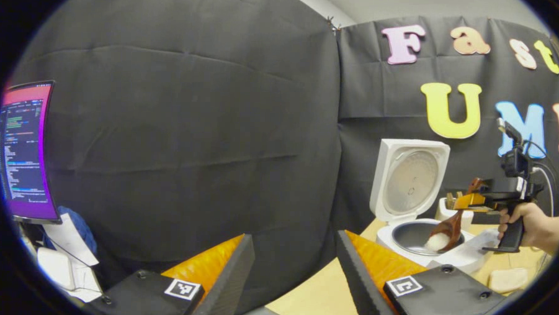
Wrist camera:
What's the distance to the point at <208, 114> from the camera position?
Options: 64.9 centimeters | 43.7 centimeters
64.9 centimeters

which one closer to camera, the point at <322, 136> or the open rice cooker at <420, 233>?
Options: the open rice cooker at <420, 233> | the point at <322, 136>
the open rice cooker at <420, 233>

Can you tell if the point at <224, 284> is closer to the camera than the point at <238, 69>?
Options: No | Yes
Yes

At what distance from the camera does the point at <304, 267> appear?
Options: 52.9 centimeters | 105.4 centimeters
105.4 centimeters

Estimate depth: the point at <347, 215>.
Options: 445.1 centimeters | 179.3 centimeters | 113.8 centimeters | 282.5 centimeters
113.8 centimeters

